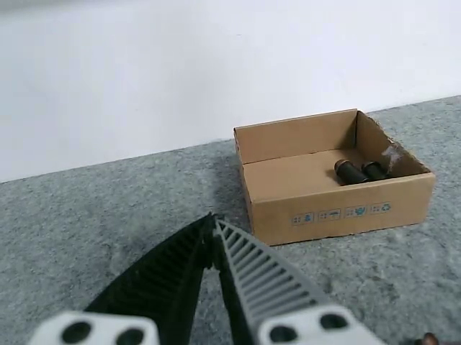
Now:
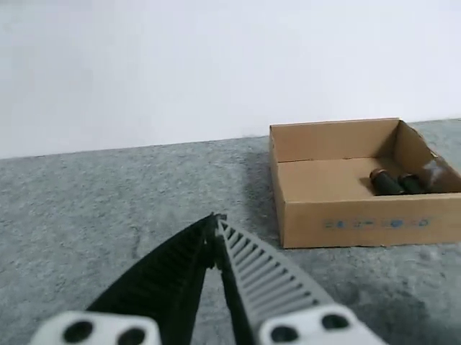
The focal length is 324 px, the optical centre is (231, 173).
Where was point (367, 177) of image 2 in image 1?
[332, 168]
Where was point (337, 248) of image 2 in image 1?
[308, 241]
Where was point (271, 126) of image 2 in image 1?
[235, 129]
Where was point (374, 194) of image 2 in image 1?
[340, 184]
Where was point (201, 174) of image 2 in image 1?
[171, 183]
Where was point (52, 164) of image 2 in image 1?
[17, 189]
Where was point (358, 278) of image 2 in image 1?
[330, 268]
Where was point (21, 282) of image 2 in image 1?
out of view
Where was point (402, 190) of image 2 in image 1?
[365, 177]
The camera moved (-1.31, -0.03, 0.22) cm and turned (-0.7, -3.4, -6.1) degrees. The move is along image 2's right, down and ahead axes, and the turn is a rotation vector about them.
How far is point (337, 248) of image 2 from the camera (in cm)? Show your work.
Match in image 1: (308, 241)
Lens distortion: small
With the camera's turn undone = (308, 241) rotated by (0.7, 3.4, 6.1) degrees = (321, 247)
Disparity in x = 321 − 337 = -16 px
Pixels from centre = 321 − 231 = 90 px
Depth = (focal length × move right − pixels from centre × move ahead) / disparity = (324 × (-1.31) − 90 × 0.22) / (-16) = (-424.44 − 19.8) / (-16) = -444.24 / (-16) = 27.8 cm
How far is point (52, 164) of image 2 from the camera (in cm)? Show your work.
Match in image 1: (17, 189)
Lens distortion: small
With the camera's turn undone = (17, 189) rotated by (0.7, 3.4, 6.1) degrees = (43, 164)
Disparity in x = 43 − 52 = -9 px, too small to triangulate
Estimated depth ≈ 44.8 cm
